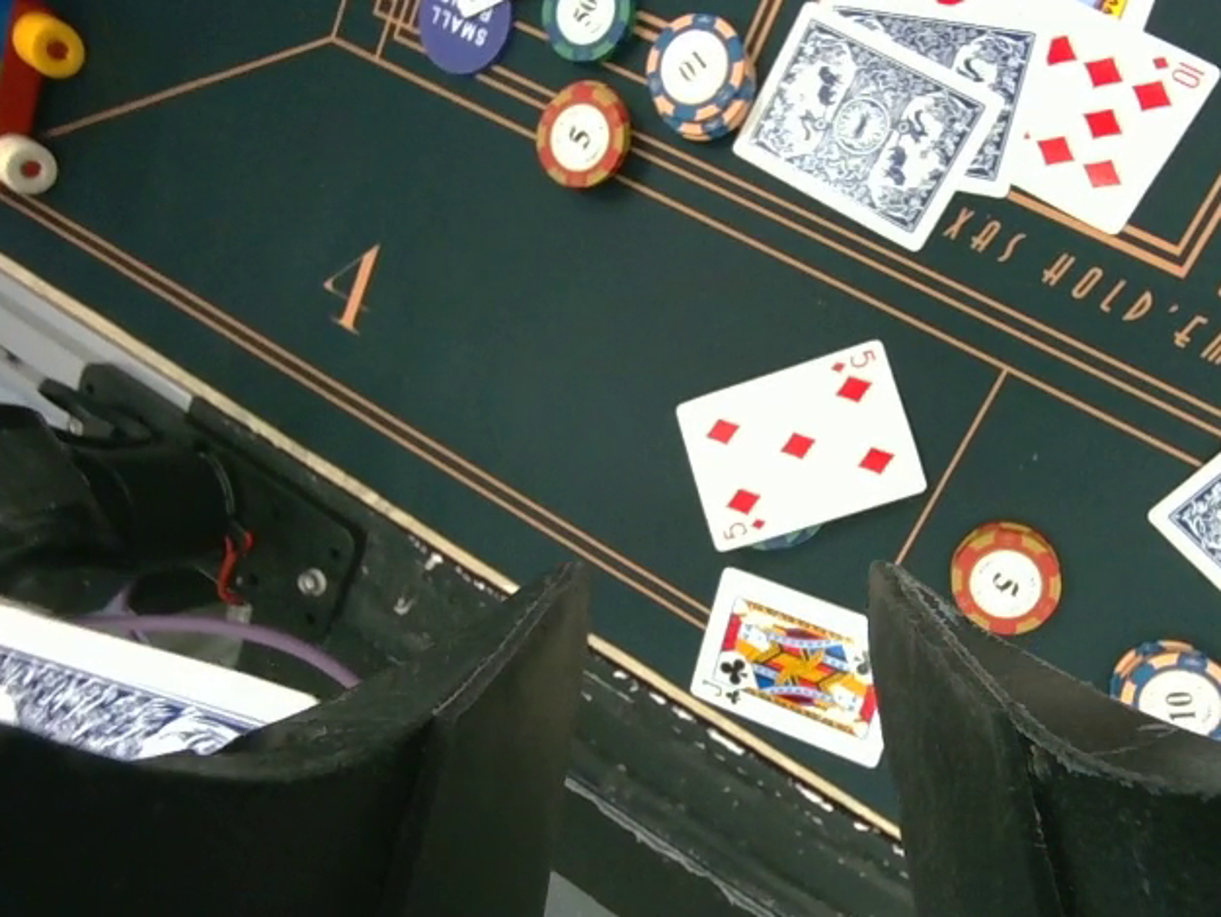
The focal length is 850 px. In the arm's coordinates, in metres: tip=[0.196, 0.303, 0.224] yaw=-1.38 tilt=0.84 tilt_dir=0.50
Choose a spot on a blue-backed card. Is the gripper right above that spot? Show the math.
Blue-backed card: pixel (980, 38)
Where the gripper would land: (889, 531)
Error right in the image ≈ 0.036 m
Error up in the image ≈ 0.186 m
Image right, in the arm's axes = (cos(yaw), sin(yaw)) = (cos(-1.38), sin(-1.38)) = (0.190, -0.982)
Image up, in the arm's axes = (-sin(yaw), cos(yaw)) = (0.982, 0.190)
Move = error right × image right + error up × image up = 0.036 × (0.190, -0.982) + 0.186 × (0.982, 0.190) = (0.189, 0.000) m
Target = tip + move = (0.196, 0.303) + (0.189, 0.000) = (0.385, 0.303) m
Length of the move = √(0.189² + 0.000²) = 0.189 m
Lined up (within 0.02 m)? 0.189 ≥ 0.02, so no
